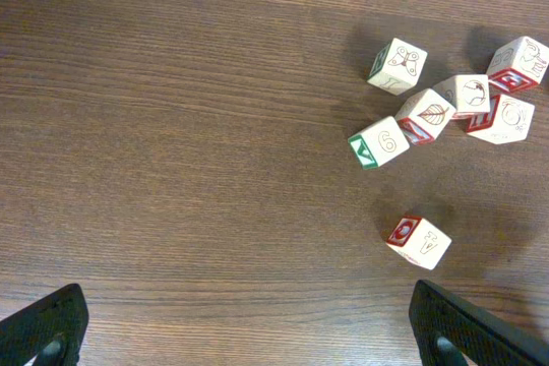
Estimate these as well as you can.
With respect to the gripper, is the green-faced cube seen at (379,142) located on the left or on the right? right
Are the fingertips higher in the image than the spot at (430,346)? yes
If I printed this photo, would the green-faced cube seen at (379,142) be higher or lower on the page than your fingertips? higher
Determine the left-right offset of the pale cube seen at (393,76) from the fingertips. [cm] right 11.4
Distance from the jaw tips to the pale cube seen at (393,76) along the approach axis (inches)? 7.9
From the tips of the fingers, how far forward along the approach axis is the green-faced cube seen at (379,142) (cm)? 17.4
